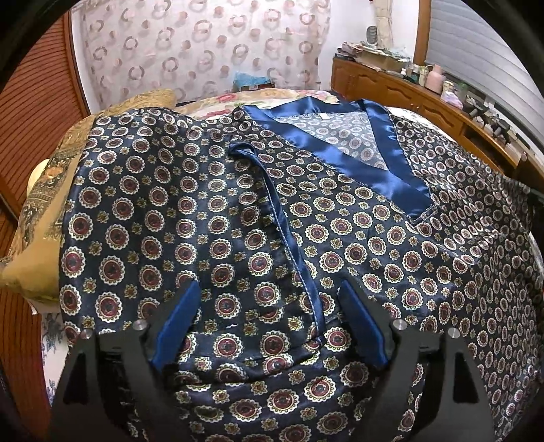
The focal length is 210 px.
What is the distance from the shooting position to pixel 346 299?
98mm

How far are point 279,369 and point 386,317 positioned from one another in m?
0.056

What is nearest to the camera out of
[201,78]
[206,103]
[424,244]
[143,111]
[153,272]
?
[153,272]

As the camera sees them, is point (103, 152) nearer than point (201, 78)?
Yes

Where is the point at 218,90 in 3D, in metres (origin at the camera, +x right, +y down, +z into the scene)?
(-0.482, -1.262, 1.619)

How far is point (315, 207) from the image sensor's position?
0.506 feet

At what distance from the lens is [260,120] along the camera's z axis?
23.1 centimetres

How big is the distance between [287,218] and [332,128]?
0.519 feet

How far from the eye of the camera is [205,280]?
0.119 m

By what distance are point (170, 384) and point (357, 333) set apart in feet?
0.307

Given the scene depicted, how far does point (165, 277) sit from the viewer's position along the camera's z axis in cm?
10.9

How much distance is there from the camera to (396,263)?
0.123 metres

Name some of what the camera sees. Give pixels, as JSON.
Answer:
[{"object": "ring-printed pale curtain", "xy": [203, 54]}, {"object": "gold patterned pillow", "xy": [37, 217]}]

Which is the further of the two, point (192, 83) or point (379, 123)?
point (192, 83)

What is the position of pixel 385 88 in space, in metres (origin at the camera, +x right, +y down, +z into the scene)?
(0.904, -1.078, 1.191)

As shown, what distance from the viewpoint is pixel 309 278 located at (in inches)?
4.60

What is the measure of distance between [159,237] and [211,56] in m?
1.991

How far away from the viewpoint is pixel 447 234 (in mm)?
139
